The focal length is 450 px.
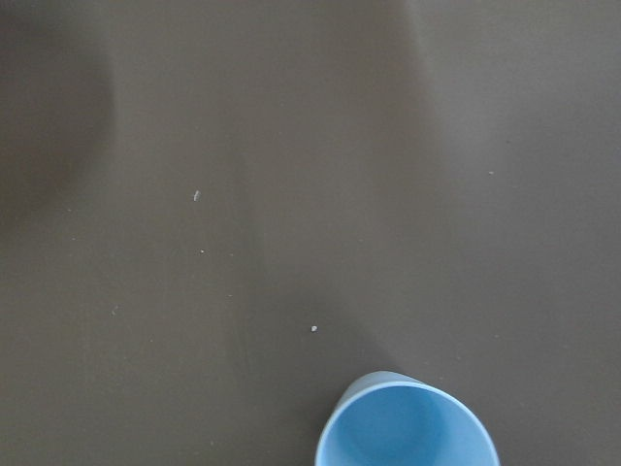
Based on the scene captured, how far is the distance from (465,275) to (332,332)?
0.090 metres

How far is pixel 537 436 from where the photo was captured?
26.6 centimetres

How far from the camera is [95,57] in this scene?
31.0cm

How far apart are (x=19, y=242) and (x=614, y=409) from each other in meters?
0.385

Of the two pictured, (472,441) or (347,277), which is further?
(347,277)

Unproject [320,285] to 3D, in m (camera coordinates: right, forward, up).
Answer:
(0.006, 0.283, -0.031)

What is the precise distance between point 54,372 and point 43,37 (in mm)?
228

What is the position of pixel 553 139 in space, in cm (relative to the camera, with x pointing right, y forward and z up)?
(15.4, 28.7, 6.1)

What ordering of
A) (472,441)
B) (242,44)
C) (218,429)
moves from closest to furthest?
(472,441)
(218,429)
(242,44)

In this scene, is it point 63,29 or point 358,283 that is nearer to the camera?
point 358,283

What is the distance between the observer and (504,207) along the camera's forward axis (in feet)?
0.929

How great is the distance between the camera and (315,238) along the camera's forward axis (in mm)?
287

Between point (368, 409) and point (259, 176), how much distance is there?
0.524 ft

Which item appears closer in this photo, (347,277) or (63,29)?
(347,277)

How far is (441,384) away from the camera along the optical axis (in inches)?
10.72

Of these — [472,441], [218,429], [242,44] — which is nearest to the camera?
[472,441]

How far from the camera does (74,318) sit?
0.945 ft

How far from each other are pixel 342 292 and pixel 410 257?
0.048 meters

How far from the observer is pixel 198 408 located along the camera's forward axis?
0.277 metres

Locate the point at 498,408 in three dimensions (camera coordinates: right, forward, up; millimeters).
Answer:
(112, 269, -103)

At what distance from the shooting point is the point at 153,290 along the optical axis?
288 millimetres

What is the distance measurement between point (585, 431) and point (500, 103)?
0.207 meters

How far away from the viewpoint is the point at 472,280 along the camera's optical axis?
0.915ft
